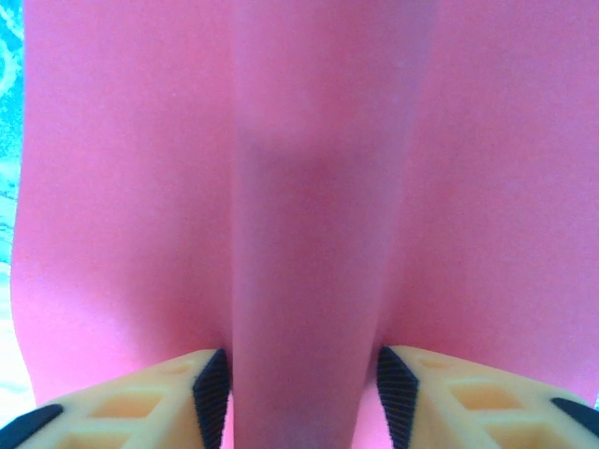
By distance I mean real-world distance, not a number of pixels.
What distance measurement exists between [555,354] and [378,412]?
4.6 centimetres

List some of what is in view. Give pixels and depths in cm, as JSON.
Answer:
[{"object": "sheet", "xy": [318, 187], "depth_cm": 6.5}]

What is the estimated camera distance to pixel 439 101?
6.8cm

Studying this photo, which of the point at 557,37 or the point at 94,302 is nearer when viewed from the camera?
the point at 557,37

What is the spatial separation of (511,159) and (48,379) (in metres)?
0.12

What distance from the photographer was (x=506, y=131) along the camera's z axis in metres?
0.07

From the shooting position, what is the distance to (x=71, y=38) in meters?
0.07

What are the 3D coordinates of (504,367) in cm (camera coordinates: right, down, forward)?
(5.1, 3.5, 9.0)

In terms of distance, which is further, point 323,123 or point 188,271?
point 188,271

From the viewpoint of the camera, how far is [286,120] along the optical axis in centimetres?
6.2

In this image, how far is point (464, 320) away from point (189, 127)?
0.07 metres

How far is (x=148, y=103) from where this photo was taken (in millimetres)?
72

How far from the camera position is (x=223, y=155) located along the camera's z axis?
0.07 meters

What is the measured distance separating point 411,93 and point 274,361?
0.06m

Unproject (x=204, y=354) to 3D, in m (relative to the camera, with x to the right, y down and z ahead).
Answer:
(-0.022, 0.030, 0.084)

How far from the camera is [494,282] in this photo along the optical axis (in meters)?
0.08

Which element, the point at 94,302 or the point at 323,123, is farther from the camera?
the point at 94,302

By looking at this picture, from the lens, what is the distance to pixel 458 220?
7.7cm
